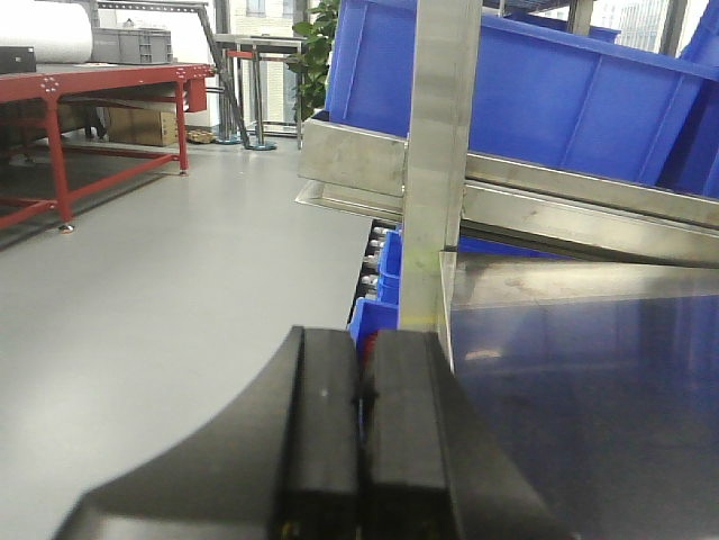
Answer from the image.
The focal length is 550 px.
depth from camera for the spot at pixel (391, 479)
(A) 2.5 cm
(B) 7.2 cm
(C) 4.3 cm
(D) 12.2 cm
B

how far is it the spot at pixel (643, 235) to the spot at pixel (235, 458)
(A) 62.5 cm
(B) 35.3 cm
A

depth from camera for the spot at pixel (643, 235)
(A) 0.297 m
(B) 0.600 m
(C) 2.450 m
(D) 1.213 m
B

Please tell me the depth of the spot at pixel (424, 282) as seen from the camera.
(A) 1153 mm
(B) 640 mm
B

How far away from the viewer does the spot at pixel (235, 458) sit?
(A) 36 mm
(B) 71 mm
B

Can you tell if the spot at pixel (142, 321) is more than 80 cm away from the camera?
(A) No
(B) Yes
B

